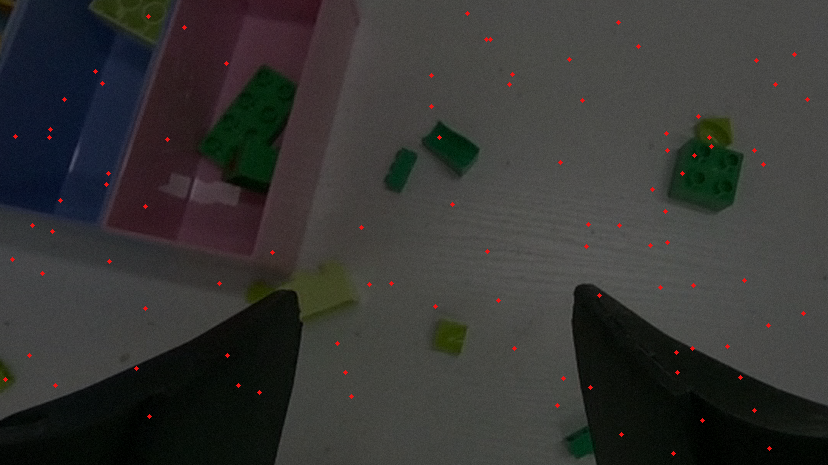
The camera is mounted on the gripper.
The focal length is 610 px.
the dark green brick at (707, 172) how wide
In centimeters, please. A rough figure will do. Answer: 4 centimetres
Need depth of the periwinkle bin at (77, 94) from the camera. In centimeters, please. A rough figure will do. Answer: 35 centimetres
